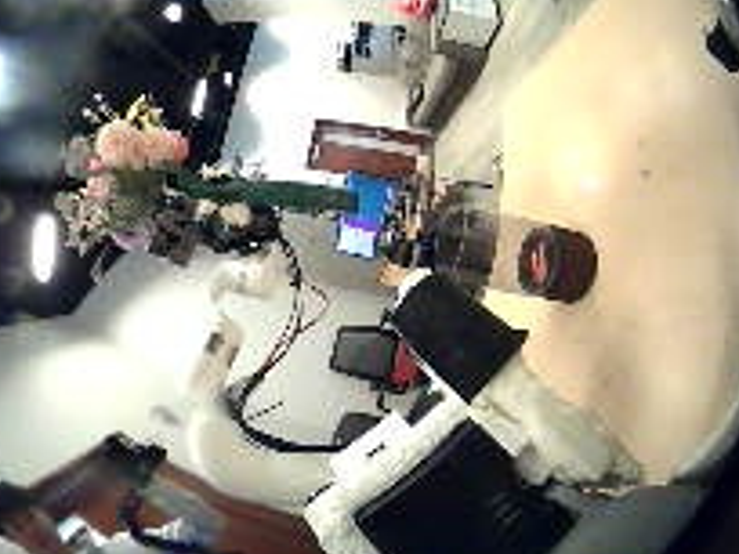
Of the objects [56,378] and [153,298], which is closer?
[56,378]

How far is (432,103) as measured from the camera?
9.453 feet

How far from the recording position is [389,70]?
367.7 cm

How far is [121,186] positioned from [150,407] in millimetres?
1908

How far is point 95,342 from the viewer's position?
5.341 feet

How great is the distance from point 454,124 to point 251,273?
3.42 meters

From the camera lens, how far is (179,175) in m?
0.32

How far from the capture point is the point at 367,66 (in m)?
3.65

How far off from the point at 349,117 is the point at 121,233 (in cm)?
447.2

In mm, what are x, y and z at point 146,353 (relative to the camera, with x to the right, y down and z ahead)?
(-1807, 756, 1824)

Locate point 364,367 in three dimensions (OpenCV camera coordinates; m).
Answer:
(-0.021, 0.740, 2.280)

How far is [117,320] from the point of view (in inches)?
75.03

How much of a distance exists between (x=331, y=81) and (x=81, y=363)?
17.174 ft

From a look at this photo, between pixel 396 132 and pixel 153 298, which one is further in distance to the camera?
pixel 396 132

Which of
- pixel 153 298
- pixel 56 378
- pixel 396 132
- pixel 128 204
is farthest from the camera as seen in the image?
pixel 396 132

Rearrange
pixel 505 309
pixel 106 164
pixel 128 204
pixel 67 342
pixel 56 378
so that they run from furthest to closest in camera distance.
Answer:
pixel 67 342, pixel 56 378, pixel 505 309, pixel 128 204, pixel 106 164

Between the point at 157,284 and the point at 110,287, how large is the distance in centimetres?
56.7

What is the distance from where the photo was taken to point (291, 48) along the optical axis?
398.4 cm

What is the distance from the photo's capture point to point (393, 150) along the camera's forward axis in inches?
160.77

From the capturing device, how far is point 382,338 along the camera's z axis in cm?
241.7

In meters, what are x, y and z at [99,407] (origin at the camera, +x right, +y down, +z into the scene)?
(-1.645, 1.003, 1.171)

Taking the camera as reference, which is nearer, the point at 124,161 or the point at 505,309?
the point at 124,161

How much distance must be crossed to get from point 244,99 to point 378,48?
265.0 cm
